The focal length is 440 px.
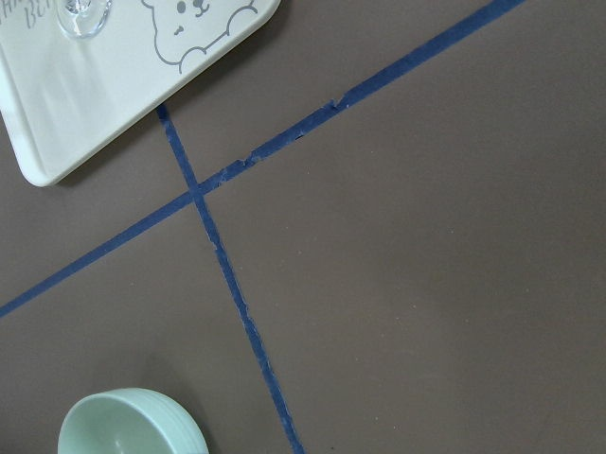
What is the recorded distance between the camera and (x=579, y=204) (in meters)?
0.24

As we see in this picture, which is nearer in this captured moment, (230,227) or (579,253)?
(579,253)

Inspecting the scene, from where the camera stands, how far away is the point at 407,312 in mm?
280

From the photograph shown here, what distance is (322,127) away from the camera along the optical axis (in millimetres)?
296

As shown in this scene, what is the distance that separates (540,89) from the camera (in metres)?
0.24

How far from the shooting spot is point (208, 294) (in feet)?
1.14

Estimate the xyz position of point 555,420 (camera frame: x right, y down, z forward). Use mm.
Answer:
(143, 111, 248)

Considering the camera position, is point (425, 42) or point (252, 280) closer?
point (425, 42)

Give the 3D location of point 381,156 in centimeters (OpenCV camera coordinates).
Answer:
(4.9, -4.4, 28.0)

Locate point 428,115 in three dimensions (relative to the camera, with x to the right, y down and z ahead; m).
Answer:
(0.076, -0.067, 0.266)

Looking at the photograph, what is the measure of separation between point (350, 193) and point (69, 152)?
27.1 centimetres

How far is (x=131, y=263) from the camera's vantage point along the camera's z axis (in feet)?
1.24

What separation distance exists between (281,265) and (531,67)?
198 mm

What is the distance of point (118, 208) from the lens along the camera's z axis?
382 millimetres

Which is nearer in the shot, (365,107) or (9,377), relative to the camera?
(365,107)

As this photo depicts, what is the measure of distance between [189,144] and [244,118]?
0.176 ft

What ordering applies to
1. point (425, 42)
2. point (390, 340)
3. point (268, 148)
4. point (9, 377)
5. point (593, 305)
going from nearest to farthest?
point (593, 305), point (425, 42), point (390, 340), point (268, 148), point (9, 377)

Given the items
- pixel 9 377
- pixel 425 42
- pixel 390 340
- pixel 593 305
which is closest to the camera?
pixel 593 305

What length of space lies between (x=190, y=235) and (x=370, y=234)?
14.8 cm

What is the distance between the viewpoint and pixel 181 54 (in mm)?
339

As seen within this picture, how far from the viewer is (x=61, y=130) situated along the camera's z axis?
15.85 inches

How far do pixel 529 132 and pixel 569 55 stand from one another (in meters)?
0.04

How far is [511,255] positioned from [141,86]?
0.30 m
